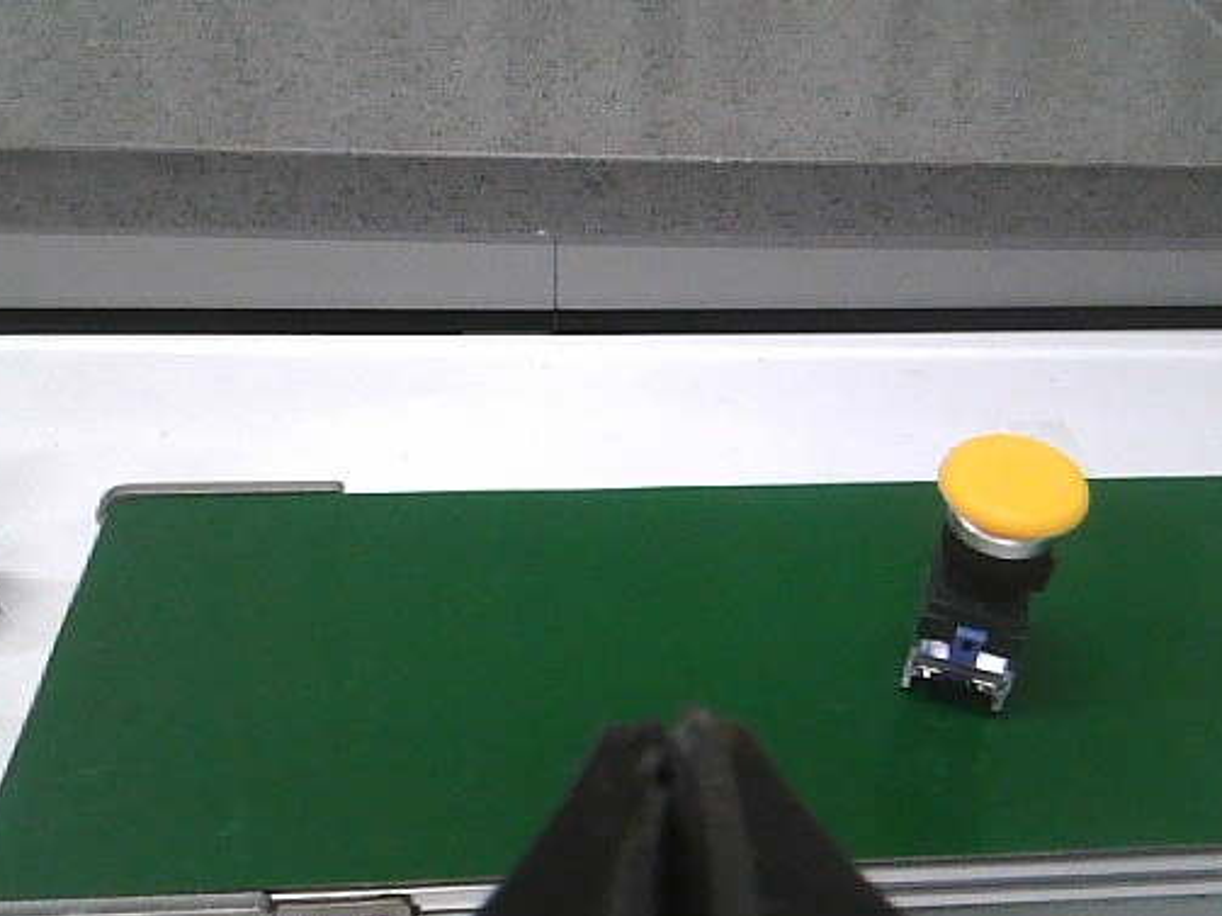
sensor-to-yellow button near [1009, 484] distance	315 mm
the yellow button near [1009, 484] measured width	38 mm
